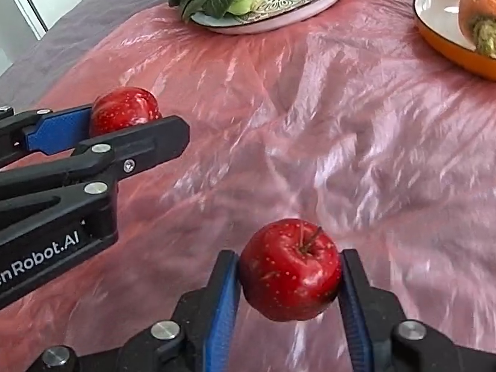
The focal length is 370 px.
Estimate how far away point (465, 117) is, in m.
0.200
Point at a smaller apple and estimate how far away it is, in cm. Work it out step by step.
Position in the image: (289, 269)
Endpoints: (286, 217), (294, 321)
Size in pixels = sqrt((294 - 286)^2 + (321 - 217)^2) = 104 px
True size: about 3.0 cm
Depth = focal length * true size / size in pixels = 370 * 3.0 / 104 = 10.7 cm
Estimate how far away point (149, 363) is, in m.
0.063
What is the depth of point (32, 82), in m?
0.371
